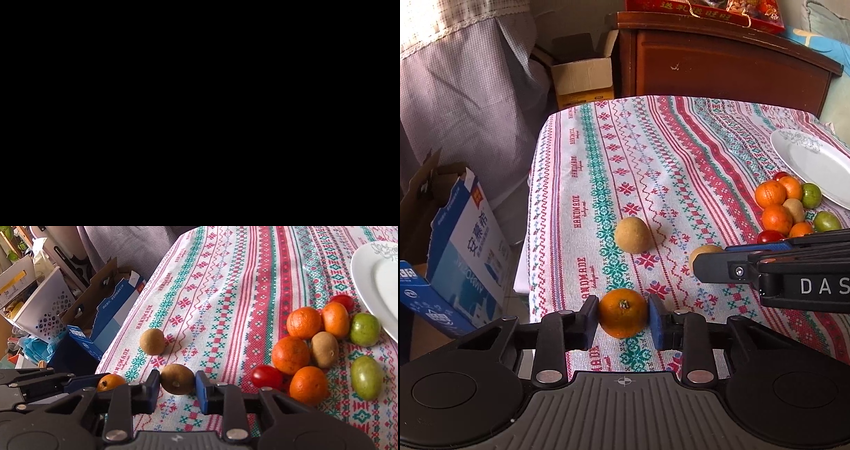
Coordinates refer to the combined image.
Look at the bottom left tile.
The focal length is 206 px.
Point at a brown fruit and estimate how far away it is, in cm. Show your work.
Location: (177, 379)
Edges: (177, 363), (178, 395)
Size in the image = sqrt((178 - 177)**2 + (395 - 363)**2) = 32 px
Physical size ~ 2.3 cm
Distance from the camera = focal length * physical size / size in the image = 206 * 2.3 / 32 = 14.8 cm
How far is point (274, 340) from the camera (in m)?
0.172
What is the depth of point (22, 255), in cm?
74.1
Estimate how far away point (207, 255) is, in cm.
31.6
